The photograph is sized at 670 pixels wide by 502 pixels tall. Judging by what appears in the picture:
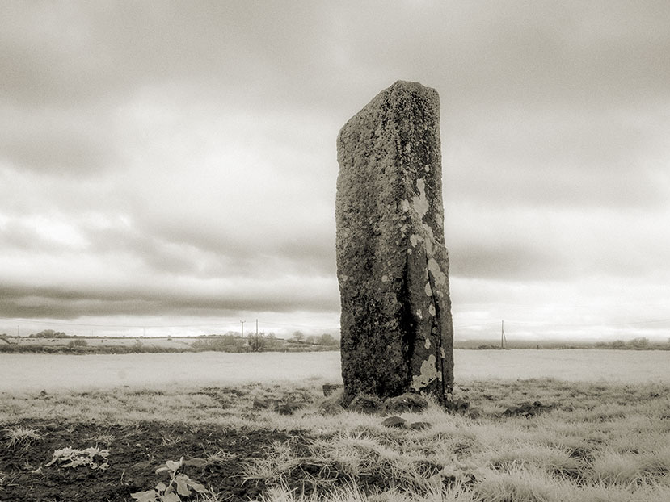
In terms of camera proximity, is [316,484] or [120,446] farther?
[120,446]

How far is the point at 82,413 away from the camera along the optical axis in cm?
522

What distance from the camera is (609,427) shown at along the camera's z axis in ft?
14.5

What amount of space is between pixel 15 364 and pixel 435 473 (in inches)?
501

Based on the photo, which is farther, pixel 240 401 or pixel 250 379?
pixel 250 379

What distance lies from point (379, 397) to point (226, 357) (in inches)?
445

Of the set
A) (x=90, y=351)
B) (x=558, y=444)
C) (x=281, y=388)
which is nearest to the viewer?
(x=558, y=444)

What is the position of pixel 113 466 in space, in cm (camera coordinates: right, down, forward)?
(-149, 145, 329)

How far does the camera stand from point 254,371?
454 inches

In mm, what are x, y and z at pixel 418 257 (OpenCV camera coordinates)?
(1056, 86, 6291)

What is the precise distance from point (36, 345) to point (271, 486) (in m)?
18.7

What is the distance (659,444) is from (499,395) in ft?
13.4

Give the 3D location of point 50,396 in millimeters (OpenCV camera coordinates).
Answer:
(-3911, 2005, 6704)

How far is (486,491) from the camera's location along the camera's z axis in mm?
2667

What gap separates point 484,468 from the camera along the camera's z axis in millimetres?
3017

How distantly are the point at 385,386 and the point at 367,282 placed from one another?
54.4 inches

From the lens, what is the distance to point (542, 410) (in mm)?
5825

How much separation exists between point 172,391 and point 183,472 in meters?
5.09

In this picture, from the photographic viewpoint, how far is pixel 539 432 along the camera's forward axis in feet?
13.6

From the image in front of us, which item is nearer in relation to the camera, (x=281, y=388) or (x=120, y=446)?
(x=120, y=446)

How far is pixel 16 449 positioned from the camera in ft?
12.3

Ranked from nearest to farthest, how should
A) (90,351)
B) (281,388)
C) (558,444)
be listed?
1. (558,444)
2. (281,388)
3. (90,351)

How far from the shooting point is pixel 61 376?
963cm
